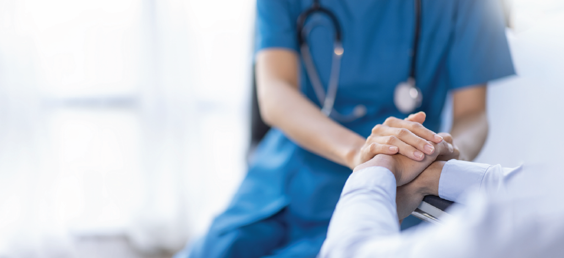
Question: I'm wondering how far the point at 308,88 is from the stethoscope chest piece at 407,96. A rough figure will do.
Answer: 262 mm.

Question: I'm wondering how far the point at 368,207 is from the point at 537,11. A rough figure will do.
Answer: 321 mm.

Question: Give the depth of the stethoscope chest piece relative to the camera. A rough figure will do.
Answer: 837 mm.

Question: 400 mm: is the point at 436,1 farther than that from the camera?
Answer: Yes.

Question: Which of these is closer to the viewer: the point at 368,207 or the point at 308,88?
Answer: The point at 368,207.

